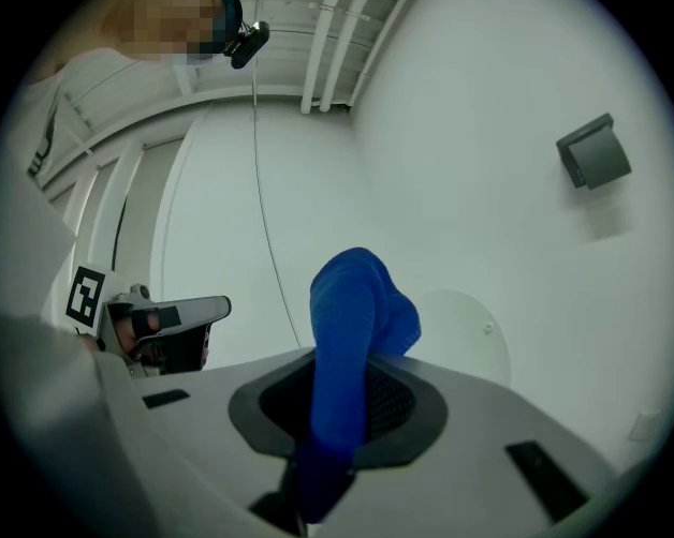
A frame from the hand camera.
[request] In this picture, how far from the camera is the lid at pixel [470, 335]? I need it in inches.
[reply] It's about 11.0 in away.
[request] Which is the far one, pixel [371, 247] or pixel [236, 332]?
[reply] Pixel [371, 247], by depth.
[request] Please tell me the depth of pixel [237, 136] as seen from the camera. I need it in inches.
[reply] 37.8 in or so.
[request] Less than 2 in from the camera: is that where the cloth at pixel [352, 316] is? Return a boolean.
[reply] false
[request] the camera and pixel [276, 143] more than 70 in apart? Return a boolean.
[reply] false
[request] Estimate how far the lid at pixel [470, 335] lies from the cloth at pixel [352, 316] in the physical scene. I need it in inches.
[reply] Best guess: 14.2 in.
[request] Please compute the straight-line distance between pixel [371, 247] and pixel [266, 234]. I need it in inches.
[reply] Somewhere around 26.9 in.
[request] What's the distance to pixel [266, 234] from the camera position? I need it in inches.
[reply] Roughly 36.0 in from the viewpoint.
